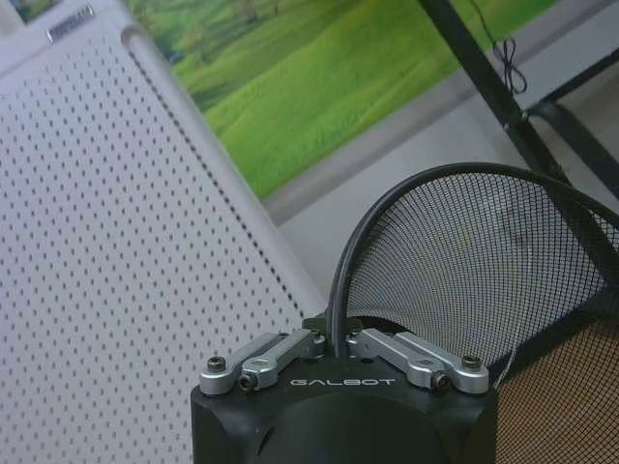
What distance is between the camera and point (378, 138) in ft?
3.285

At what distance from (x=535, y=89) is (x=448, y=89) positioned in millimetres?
219

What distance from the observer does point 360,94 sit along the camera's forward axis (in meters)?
0.994

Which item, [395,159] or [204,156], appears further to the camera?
[395,159]

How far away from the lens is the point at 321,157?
99.5 cm

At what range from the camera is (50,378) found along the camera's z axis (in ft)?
1.635

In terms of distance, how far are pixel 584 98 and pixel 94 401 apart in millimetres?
1277

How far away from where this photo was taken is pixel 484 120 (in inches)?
39.76

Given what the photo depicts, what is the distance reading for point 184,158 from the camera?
48.5cm

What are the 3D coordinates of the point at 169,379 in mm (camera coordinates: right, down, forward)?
(-183, 185, 492)

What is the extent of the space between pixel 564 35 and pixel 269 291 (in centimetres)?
105.0

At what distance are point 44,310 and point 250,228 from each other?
0.952 feet

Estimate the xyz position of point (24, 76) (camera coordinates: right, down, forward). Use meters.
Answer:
(-0.360, -0.202, 0.476)

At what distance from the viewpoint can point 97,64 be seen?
0.478m

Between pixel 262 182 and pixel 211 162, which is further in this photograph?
pixel 262 182

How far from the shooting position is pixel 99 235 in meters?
0.489
